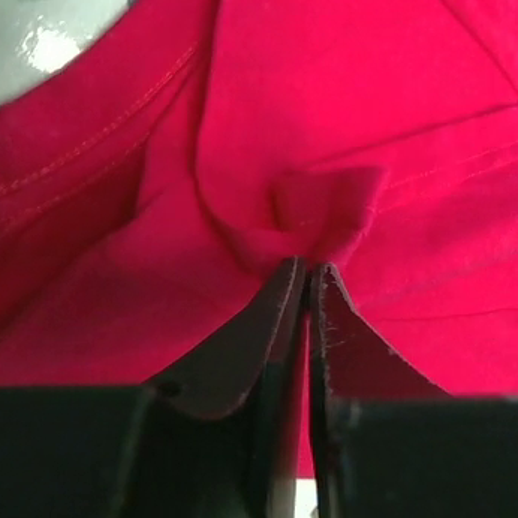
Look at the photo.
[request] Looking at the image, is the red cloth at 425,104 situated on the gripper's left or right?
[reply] right
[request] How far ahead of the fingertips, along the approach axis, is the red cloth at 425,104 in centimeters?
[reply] 9.1cm
